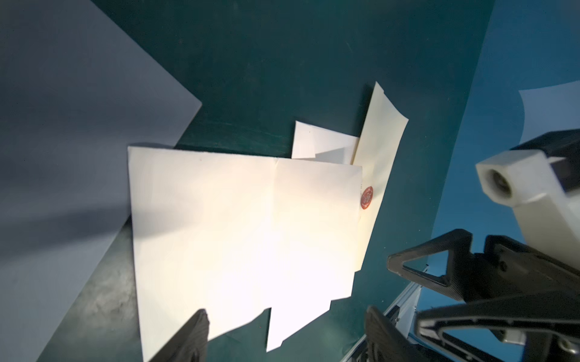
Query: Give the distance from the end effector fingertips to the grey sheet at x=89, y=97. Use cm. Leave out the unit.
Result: 12.6
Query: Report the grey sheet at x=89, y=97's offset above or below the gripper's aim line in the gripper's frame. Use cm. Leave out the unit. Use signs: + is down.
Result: -8.4
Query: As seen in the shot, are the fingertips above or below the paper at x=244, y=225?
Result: Below
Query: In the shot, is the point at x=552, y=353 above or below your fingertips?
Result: Below
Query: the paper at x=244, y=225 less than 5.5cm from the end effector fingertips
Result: No
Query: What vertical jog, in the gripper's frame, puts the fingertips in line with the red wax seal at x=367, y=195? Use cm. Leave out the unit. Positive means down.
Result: 3.6
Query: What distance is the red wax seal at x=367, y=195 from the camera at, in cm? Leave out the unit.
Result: 27.3
